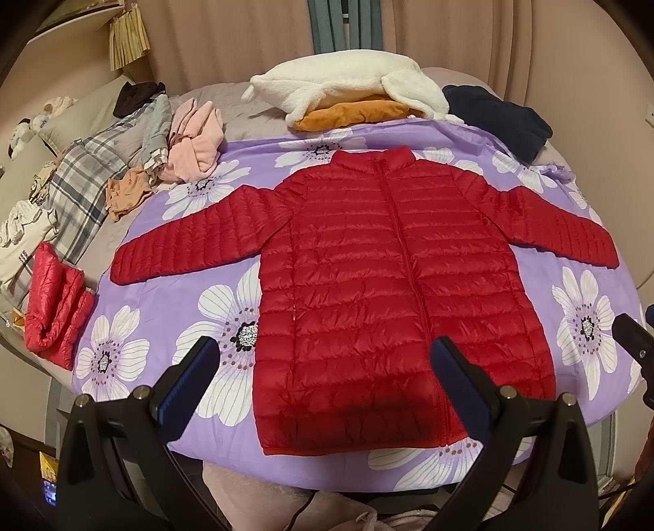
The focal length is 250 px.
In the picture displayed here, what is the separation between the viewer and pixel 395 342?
0.272 metres

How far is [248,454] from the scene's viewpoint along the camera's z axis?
235mm

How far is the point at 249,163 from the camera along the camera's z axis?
2.098 ft

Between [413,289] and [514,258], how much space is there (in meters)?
0.207

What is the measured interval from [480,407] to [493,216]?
45.0 cm

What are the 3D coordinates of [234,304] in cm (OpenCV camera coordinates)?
(-14.4, 5.5, 36.9)

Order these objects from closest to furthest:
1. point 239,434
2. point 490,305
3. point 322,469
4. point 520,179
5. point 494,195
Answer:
point 322,469 < point 239,434 < point 490,305 < point 494,195 < point 520,179

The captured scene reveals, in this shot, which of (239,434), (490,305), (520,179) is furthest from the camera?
(520,179)

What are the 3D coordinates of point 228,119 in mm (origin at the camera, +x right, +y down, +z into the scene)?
(-341, -511, 714)

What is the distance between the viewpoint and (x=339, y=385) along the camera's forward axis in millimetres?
258

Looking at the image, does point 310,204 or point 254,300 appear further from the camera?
point 310,204

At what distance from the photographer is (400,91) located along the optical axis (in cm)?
54.5

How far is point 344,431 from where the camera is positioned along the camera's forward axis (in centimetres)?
22.5

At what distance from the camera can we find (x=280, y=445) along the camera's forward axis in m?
0.226

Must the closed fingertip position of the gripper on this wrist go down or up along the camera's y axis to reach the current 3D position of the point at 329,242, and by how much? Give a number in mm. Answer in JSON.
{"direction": "up", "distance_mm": 76}

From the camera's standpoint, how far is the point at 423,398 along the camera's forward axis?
0.228 meters

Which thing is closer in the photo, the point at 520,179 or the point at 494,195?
the point at 494,195

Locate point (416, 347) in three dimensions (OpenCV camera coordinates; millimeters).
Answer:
(100, 88, 260)

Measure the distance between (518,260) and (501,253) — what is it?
50 mm

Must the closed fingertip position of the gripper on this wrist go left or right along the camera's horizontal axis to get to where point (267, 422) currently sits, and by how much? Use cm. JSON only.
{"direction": "left", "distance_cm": 6.8}

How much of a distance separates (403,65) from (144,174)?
92.9cm

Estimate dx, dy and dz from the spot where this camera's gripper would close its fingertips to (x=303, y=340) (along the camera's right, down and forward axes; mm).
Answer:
(-29, 54, 172)

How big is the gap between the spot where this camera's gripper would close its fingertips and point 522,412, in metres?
0.101

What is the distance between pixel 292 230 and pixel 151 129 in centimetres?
57.6

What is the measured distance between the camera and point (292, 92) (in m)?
0.545

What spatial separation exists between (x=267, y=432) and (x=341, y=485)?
106 millimetres

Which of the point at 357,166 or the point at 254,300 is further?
the point at 357,166
